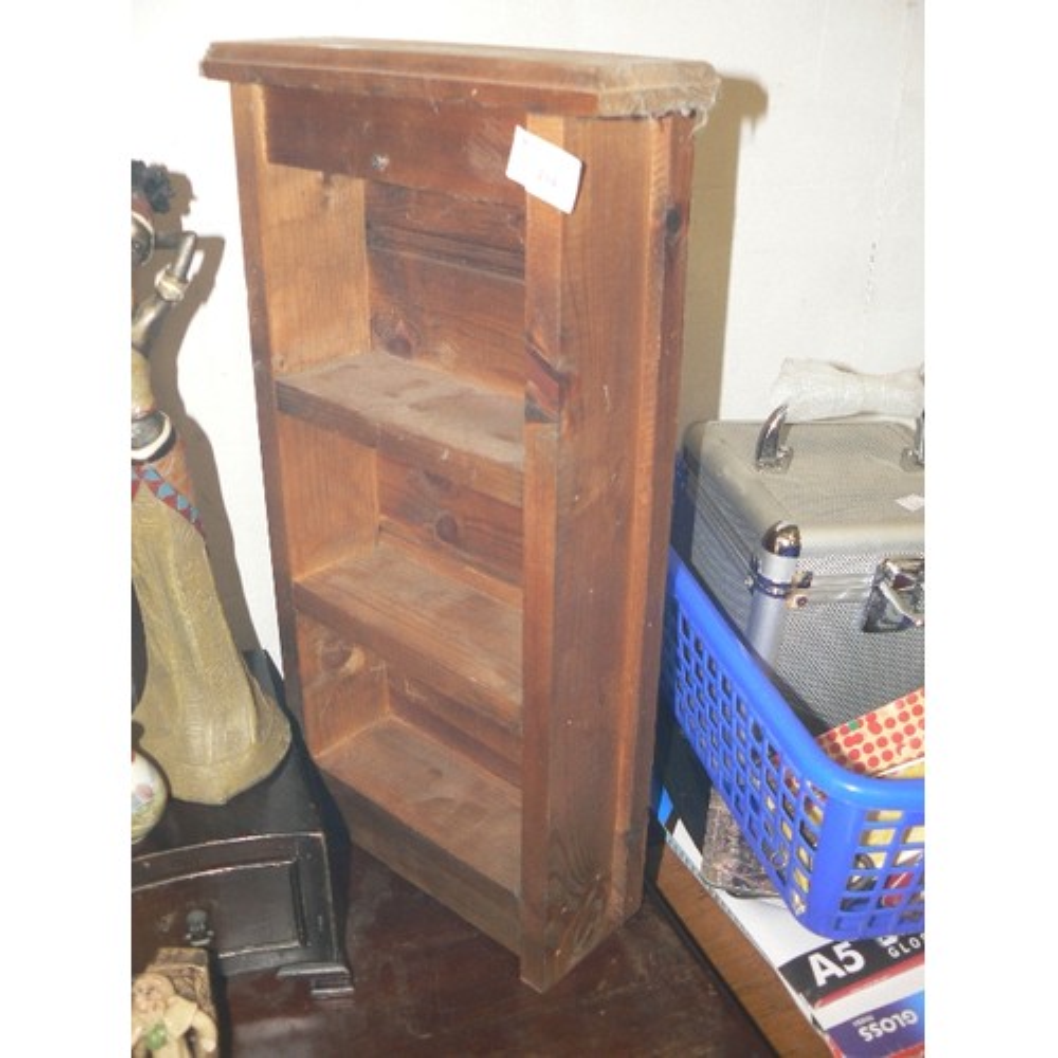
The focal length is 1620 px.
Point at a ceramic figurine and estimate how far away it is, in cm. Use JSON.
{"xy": [176, 568], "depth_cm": 97.0}
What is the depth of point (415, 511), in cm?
108.5
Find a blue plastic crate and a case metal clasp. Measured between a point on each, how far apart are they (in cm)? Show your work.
Blue plastic crate: pixel (792, 783), depth ≈ 95.5 cm
Case metal clasp: pixel (896, 597), depth ≈ 100.1 cm
Offset across the image ≈ 12.9 cm
Depth offset = 100.1 − 95.5 = 4.6 cm
Distance = √(offset across the image² + depth offset²) = √(12.9² + 4.6²) = 13.7 cm
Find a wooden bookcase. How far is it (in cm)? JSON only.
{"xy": [470, 453], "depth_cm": 89.6}
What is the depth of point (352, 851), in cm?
110.8
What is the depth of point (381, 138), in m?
0.882
